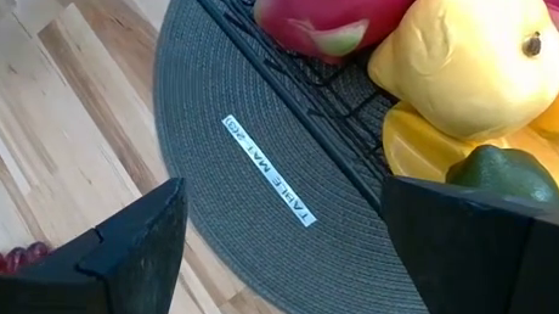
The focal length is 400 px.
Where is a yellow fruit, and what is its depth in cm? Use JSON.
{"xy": [469, 61], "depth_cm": 16.6}
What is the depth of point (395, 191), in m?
0.098
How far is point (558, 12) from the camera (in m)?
0.182
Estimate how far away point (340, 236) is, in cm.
26.9
